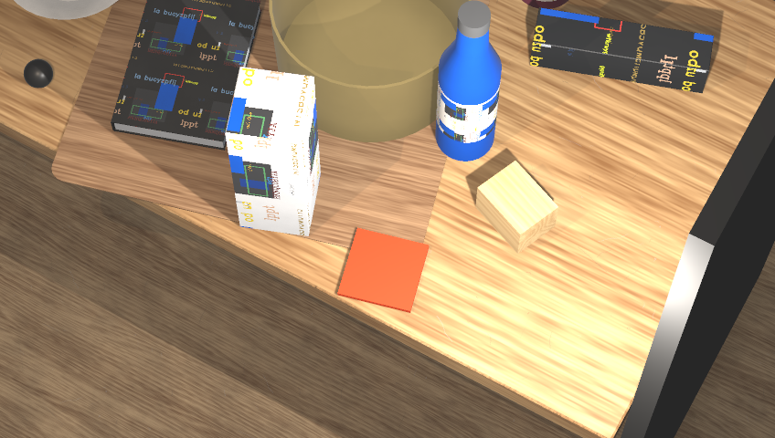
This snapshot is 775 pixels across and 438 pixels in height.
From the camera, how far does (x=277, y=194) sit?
180.3 centimetres

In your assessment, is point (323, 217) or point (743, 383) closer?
point (323, 217)

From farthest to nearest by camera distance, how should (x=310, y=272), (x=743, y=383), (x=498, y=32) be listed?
(x=743, y=383), (x=498, y=32), (x=310, y=272)

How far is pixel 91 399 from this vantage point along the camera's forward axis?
8.082 feet

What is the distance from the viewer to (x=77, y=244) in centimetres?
256.1

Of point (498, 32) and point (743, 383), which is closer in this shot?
point (498, 32)

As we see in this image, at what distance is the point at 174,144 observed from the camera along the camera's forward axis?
75.69 inches

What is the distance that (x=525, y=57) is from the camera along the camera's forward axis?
6.463ft

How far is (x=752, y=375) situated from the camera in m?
2.478

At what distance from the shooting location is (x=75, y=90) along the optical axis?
1952mm

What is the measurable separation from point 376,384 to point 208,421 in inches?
8.75

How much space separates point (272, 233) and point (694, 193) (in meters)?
0.424

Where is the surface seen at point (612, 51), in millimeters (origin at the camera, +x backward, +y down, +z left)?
(-1919, -170, -228)

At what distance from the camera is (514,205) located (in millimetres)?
1845

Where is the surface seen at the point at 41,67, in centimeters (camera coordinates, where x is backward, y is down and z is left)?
(-193.1, -15.5, 35.3)

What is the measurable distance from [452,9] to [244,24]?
217 millimetres

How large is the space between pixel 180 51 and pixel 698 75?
53.0cm
